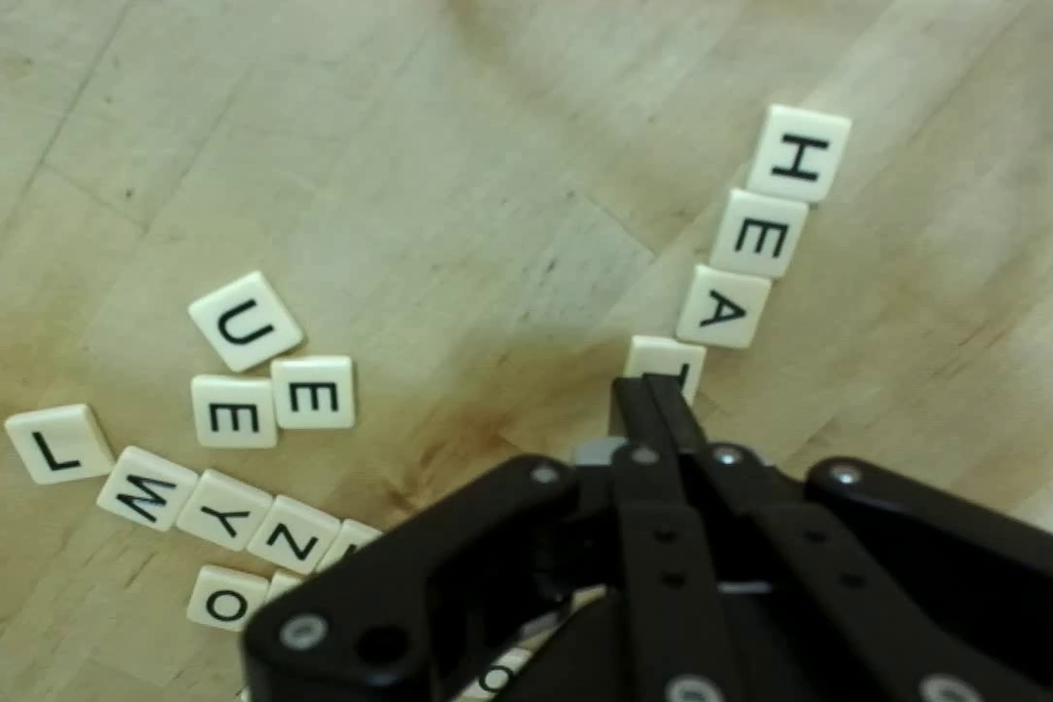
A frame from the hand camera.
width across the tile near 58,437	0.8 inches
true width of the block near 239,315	0.8 inches
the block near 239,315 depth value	6.4 inches
